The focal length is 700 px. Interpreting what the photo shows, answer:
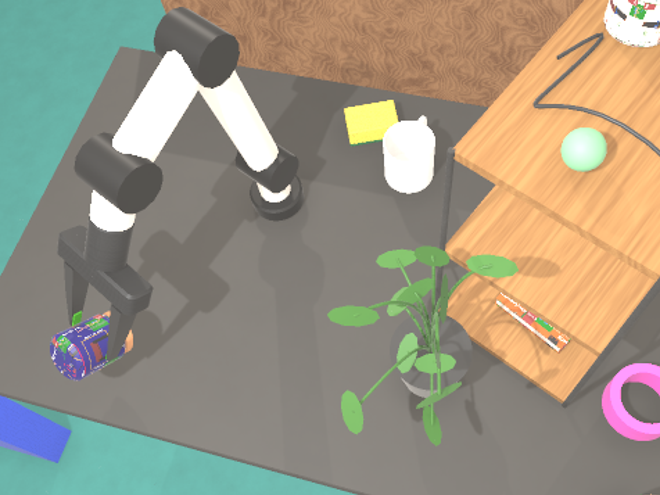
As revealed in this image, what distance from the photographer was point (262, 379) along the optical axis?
1.112 metres

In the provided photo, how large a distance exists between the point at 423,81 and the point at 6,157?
1471mm

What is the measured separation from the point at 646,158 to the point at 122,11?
2.299m

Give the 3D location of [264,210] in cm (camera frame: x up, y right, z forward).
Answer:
(6.5, -11.4, 121.8)

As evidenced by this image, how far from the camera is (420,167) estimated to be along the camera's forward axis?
3.860 feet

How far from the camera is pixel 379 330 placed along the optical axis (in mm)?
1129

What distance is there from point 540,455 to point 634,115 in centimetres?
53.0

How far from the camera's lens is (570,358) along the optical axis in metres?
1.063

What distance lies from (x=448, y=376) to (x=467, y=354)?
0.143ft

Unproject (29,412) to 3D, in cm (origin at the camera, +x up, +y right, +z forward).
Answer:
(-39.4, -71.6, 167.4)

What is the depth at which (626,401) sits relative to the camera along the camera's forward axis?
3.402 ft

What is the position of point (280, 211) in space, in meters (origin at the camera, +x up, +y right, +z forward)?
(0.062, -0.085, 1.214)

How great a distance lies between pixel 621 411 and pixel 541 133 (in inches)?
18.95

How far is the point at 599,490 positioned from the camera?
0.983 metres

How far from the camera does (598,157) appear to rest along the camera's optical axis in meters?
0.667

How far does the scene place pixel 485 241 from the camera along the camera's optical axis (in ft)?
3.021

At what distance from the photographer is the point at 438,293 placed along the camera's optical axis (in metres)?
1.043
